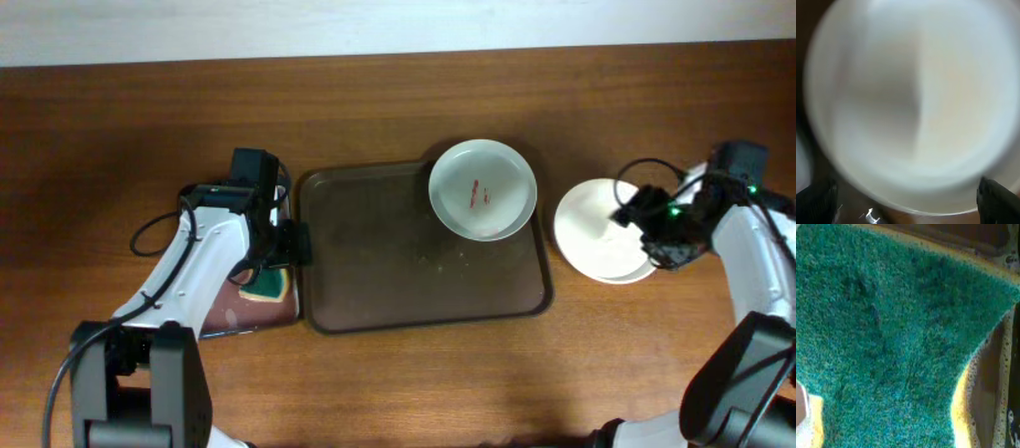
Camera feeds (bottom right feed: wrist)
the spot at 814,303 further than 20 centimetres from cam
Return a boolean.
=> False
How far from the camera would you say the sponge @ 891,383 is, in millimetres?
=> 107 millimetres
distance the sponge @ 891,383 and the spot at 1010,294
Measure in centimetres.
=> 4.3 centimetres
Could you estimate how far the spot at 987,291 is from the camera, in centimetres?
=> 9.9 centimetres
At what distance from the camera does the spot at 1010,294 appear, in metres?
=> 0.098 metres
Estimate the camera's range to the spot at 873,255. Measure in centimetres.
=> 10.0 centimetres
